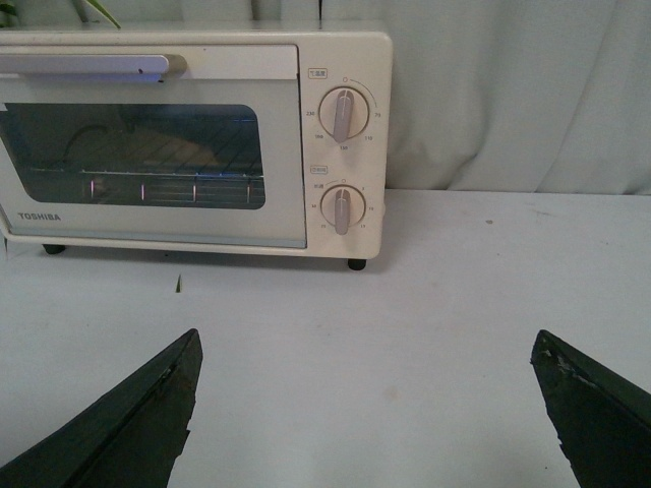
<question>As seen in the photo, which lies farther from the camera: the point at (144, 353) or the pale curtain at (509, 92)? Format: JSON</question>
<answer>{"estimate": "pale curtain at (509, 92)"}</answer>
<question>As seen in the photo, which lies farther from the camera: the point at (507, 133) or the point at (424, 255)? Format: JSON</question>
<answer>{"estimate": "point at (507, 133)"}</answer>
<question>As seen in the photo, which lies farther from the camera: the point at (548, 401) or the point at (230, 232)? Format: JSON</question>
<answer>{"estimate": "point at (230, 232)"}</answer>
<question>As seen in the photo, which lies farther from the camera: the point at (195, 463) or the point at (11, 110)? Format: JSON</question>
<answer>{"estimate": "point at (11, 110)"}</answer>
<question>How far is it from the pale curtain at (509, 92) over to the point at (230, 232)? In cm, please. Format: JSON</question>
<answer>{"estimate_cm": 34.6}</answer>
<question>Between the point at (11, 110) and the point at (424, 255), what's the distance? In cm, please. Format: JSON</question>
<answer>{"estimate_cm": 37.7}</answer>
